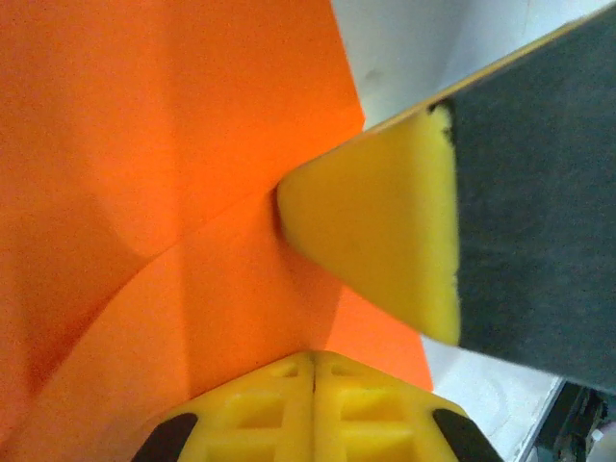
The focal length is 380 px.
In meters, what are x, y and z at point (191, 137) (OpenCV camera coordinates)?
(-0.021, -0.016, 0.066)

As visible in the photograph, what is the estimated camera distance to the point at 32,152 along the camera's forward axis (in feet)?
0.171

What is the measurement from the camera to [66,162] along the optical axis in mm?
55

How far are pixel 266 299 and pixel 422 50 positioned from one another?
78 millimetres

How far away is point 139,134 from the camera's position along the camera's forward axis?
0.198 ft

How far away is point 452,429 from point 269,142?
0.060m

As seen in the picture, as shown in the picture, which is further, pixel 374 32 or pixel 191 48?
pixel 374 32

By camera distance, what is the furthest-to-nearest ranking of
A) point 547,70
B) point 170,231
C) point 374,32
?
point 374,32
point 170,231
point 547,70

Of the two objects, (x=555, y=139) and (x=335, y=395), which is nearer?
(x=555, y=139)

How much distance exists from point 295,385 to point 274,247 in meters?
0.028

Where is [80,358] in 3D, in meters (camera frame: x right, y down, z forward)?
(-0.037, 0.021, 0.061)

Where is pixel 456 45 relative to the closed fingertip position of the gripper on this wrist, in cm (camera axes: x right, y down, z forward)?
(4.2, -9.0, 1.8)

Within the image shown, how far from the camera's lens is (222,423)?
0.062 metres

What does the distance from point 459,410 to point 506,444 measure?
181 mm

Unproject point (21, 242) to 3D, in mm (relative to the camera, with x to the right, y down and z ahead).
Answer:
(-41, 2, 53)

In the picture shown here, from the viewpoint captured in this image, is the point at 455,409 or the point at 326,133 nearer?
the point at 455,409

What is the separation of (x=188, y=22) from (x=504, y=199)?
2.22 inches

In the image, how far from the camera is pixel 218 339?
7.6cm

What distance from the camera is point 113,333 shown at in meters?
0.063

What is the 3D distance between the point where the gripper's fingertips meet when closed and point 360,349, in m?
0.019

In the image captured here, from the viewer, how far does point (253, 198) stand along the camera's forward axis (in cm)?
7.6

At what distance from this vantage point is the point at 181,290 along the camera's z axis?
0.228 ft

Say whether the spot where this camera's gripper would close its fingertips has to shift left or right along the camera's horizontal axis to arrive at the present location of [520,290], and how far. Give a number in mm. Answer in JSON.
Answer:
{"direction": "right", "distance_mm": 28}

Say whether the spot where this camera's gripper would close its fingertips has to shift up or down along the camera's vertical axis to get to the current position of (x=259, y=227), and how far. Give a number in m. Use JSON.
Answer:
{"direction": "up", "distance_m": 0.035}

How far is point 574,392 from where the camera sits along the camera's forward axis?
0.856ft

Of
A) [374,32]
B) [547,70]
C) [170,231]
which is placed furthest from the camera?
[374,32]

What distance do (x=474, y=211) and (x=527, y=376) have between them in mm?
202
